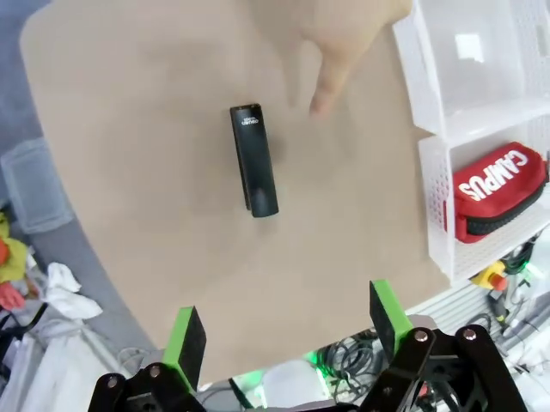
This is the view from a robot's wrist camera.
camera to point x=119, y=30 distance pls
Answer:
0.263 metres
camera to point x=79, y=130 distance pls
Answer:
0.292 metres
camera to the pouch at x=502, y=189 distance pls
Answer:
0.365 metres
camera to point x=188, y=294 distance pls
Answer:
0.393 metres
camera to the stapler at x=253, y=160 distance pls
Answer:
0.301 metres
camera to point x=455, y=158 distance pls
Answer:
0.399 metres
